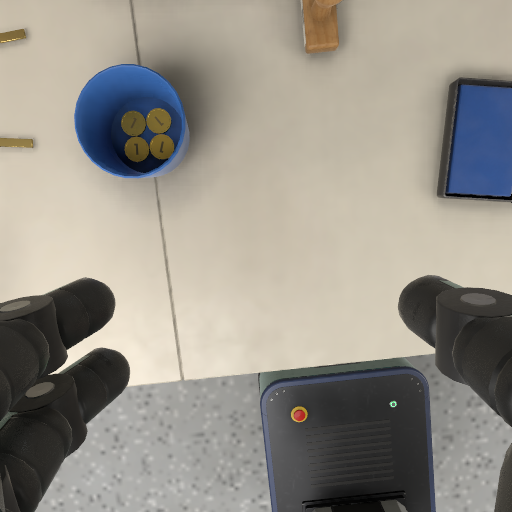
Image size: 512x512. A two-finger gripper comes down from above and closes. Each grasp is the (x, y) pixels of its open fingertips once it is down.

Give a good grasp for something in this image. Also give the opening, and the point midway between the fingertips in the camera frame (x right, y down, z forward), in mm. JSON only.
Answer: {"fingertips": [[289, 415], [309, 414]], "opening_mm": 56, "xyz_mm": [123, 452, 1080]}

